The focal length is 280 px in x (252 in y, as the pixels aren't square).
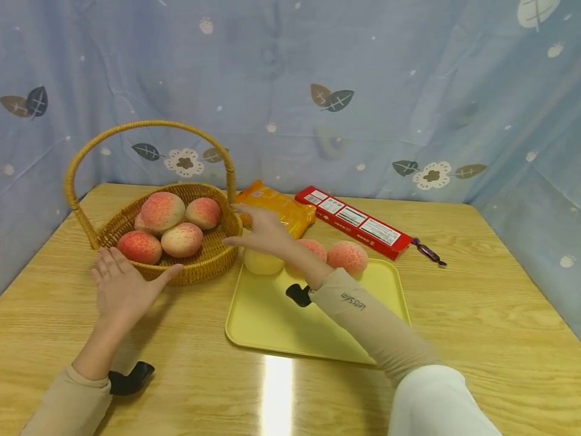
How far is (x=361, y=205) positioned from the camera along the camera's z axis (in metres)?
0.77

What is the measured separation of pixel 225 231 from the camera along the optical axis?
23.64 inches

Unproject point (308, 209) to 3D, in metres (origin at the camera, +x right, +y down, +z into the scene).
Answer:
(0.040, -0.022, 0.636)

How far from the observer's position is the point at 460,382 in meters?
0.29

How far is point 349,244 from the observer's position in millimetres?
527

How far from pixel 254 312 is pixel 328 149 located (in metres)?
0.43

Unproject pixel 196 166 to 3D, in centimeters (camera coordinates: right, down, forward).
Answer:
(-23.0, -13.9, 68.2)

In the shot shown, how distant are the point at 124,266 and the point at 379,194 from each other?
62.0 cm

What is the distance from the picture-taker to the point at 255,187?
0.71 meters

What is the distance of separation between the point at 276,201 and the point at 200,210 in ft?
0.58

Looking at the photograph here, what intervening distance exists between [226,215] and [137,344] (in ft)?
0.98

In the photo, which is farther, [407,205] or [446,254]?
[407,205]

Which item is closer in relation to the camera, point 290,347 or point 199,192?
point 290,347

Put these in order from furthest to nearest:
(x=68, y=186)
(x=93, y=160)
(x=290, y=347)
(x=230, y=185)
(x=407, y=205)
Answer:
(x=407, y=205) → (x=93, y=160) → (x=230, y=185) → (x=290, y=347) → (x=68, y=186)

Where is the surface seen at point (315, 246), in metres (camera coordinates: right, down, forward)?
(0.046, 0.057, 0.522)

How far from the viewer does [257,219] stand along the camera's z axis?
407mm

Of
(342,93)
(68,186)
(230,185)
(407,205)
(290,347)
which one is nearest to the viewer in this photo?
(68,186)

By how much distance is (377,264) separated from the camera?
586mm

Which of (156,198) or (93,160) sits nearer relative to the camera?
(156,198)

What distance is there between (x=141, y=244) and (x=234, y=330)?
22.6 centimetres

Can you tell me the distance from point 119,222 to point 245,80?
1.287 ft

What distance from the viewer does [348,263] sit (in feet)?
1.67

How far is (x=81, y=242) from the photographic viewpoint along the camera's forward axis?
1.860 ft
